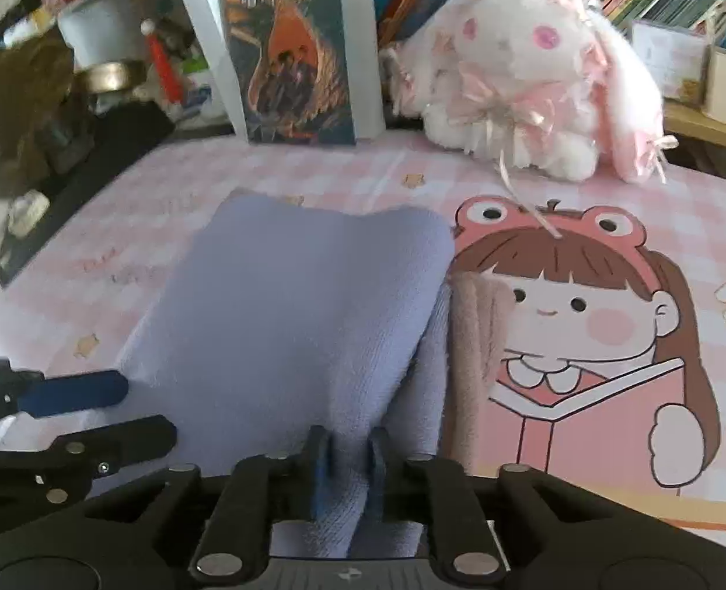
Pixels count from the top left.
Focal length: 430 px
what is the distance from camera to the spot at pixel (192, 302) minus the distance to the spot at pixel (238, 408)
(in centimetres) Return JSON.
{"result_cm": 4}
What's the distance to the frog hat located at (568, 222) from the camera position? (in centimetres) Return JSON.
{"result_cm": 28}
How far is the garment located at (291, 318) from me, looking through this camera? (in centimetres) Return JSON.
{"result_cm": 17}
